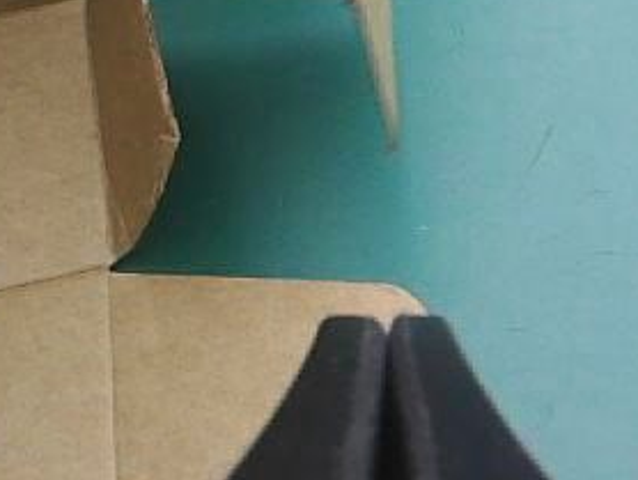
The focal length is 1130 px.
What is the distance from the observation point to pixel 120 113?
1.188 ft

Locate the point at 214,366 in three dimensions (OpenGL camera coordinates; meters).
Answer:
(-0.031, -0.037, -0.343)

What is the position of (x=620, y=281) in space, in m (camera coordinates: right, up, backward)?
(0.091, -0.012, -0.342)

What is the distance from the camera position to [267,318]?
35.0cm

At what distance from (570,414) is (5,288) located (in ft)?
0.577

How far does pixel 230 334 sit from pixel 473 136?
0.102 meters

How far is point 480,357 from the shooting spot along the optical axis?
0.338 metres

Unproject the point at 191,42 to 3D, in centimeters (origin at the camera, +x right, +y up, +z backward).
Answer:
(-4.6, 7.1, -40.8)

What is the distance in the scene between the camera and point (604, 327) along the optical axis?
336 mm

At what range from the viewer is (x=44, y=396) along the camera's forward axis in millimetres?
344

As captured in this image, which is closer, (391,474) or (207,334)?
(391,474)

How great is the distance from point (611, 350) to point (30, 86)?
214 mm

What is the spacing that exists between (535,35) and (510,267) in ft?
0.292

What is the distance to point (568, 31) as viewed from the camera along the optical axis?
385mm

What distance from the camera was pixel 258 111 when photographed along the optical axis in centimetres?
39.0

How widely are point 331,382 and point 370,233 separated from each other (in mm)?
260

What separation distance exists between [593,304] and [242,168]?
12.2 centimetres

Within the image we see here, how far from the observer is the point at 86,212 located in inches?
14.69

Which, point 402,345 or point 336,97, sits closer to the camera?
point 402,345

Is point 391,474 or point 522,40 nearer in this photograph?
point 391,474

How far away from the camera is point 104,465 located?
33.1cm
